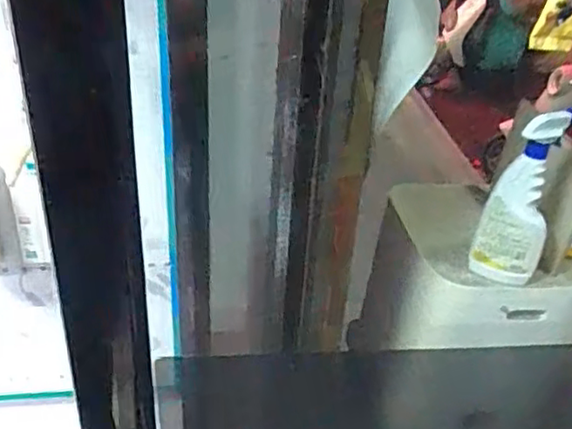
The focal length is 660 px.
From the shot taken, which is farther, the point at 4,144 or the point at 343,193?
the point at 343,193

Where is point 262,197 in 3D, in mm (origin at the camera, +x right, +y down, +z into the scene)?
(-36, -25, 998)

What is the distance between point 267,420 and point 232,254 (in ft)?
1.131

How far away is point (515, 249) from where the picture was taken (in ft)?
3.198

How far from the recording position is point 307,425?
1183mm

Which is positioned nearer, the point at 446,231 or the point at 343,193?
the point at 343,193

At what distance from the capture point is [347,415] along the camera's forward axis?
119.7cm

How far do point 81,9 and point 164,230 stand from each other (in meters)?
0.386

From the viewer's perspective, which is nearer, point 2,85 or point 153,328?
point 2,85

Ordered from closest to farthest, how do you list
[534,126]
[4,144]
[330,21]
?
[330,21] < [4,144] < [534,126]

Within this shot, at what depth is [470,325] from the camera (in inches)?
40.68

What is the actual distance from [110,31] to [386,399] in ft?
2.883

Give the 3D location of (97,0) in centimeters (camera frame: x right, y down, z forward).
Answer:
(-14.3, -16.2, 50.2)

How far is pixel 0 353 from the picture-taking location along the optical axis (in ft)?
3.013

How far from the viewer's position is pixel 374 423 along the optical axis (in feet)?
3.999

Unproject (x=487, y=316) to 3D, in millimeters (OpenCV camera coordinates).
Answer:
(308, 155, 1017)

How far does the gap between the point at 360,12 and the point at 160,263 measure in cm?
40.3

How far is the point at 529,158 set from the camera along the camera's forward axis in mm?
916

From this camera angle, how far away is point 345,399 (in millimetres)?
1181

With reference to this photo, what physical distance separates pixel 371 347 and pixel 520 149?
0.423 m

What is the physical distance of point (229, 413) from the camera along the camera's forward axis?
1135 millimetres

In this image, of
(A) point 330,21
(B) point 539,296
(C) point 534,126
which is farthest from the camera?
(B) point 539,296

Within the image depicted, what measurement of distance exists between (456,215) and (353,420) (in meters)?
0.417
